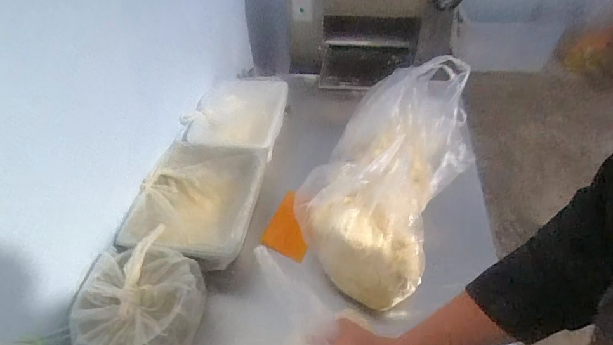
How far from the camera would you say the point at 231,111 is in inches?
42.81

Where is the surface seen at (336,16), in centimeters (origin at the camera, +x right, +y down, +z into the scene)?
(8.9, -47.3, 108.5)

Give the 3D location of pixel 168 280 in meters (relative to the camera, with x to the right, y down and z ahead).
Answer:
(-0.250, 0.196, 0.649)

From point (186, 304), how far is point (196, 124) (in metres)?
0.54

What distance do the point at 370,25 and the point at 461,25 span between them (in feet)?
1.48

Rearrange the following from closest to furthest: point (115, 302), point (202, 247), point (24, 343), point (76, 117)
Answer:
point (24, 343) < point (115, 302) < point (202, 247) < point (76, 117)

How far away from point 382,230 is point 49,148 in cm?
94.4

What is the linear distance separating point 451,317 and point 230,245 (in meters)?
0.43

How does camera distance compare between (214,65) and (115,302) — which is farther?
(214,65)

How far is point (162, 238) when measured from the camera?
2.388 feet

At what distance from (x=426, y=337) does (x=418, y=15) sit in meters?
1.04

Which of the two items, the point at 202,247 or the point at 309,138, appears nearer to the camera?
the point at 202,247

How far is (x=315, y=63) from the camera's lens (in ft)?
4.62

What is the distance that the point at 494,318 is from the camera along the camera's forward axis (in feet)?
1.45

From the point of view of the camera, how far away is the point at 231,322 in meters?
0.74

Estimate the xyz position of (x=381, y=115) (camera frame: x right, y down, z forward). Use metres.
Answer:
(0.170, -0.131, 0.818)

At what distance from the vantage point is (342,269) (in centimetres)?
70.3

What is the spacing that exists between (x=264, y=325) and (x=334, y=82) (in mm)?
782

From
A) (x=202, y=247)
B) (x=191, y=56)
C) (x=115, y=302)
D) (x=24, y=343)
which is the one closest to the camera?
(x=24, y=343)

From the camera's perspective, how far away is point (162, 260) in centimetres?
67.6

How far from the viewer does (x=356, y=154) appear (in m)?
0.84

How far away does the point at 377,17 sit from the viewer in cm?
113.2

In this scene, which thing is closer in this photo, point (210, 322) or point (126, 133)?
point (210, 322)
